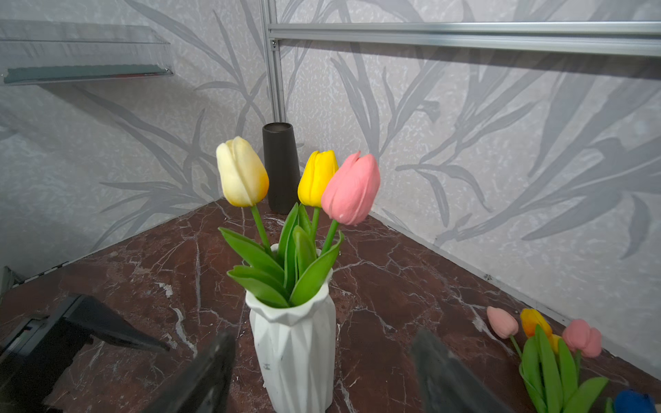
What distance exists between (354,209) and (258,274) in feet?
0.27

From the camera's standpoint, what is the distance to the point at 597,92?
0.31 m

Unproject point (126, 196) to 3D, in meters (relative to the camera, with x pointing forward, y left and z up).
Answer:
(0.608, 0.513, 0.031)

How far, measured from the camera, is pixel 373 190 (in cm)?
14.9

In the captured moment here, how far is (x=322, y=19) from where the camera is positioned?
1.841 feet

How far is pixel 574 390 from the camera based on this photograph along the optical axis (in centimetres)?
29.6

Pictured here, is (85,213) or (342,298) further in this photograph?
(85,213)

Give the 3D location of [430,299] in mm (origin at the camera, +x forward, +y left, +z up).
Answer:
(440, -205, -163)

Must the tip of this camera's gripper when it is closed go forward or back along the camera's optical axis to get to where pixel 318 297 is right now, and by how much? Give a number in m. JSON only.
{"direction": "forward", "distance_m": 0.076}

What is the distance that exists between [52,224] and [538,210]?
3.301ft

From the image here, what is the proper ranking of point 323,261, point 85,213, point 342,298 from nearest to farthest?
point 323,261
point 342,298
point 85,213

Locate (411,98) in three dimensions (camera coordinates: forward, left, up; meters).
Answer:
(0.486, -0.188, 0.216)

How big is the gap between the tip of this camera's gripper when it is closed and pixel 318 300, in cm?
7.6

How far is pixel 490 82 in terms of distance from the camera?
38.5 centimetres

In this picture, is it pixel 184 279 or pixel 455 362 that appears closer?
pixel 455 362

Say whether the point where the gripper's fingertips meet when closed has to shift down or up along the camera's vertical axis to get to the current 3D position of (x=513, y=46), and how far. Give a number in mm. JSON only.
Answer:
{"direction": "up", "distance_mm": 260}

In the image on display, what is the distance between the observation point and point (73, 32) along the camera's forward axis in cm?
44.0

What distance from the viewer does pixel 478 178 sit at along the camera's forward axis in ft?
1.49

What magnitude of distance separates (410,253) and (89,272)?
2.284ft

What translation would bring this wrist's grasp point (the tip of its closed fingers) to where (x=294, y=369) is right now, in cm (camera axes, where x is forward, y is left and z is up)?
(10.1, 2.2, -7.7)

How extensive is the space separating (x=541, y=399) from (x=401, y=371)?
6.80 inches

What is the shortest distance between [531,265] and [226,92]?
83.3 centimetres

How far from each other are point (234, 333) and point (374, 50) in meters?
0.59

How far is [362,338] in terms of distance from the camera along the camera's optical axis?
0.39 m

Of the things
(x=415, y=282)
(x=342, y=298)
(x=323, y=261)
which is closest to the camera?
(x=323, y=261)

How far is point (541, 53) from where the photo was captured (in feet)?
1.09

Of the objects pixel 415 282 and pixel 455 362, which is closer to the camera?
pixel 455 362
